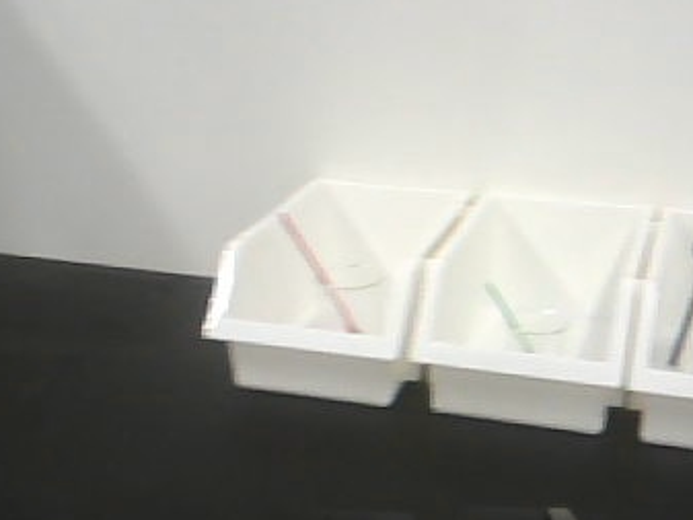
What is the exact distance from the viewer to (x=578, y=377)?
0.683m

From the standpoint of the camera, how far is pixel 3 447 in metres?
0.735

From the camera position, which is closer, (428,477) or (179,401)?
(428,477)

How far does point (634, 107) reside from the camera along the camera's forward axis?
0.830 m

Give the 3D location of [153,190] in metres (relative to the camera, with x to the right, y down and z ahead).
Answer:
(-0.187, -0.067, 1.015)

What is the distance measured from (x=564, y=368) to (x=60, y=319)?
1.575ft

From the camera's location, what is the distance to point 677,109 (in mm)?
818

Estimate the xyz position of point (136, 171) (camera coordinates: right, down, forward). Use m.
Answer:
(-0.202, -0.085, 1.013)

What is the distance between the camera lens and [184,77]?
0.959 meters

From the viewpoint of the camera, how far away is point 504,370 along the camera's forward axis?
2.294 ft

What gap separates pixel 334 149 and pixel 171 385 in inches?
10.50

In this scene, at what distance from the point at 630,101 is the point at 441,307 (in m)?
0.247

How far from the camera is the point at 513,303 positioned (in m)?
0.897

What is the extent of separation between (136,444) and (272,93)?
1.171 ft

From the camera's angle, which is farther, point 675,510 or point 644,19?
point 644,19

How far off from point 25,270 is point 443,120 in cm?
46.0

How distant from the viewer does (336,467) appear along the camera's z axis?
695 millimetres

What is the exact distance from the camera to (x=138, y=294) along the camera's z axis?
3.244 ft

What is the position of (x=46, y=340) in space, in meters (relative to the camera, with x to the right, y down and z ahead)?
(-0.257, 0.070, 0.901)

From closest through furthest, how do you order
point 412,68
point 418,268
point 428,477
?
point 428,477
point 418,268
point 412,68

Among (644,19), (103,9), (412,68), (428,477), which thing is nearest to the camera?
(428,477)

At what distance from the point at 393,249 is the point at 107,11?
0.337 m

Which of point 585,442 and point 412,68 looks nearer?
point 585,442
